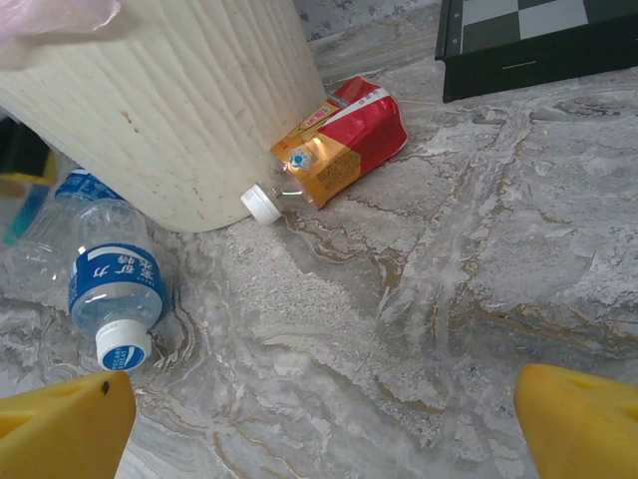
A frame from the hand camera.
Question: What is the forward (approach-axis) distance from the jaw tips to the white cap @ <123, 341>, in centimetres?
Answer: Around 12.8 cm to go.

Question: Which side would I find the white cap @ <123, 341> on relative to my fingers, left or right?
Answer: Should be left.

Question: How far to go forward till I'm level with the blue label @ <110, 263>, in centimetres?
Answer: About 17.5 cm, forward only.

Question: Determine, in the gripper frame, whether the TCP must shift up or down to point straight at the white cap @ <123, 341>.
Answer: Move down.

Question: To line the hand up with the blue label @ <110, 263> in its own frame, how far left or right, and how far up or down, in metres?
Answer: Shift 0.151 m left and 0.062 m down.

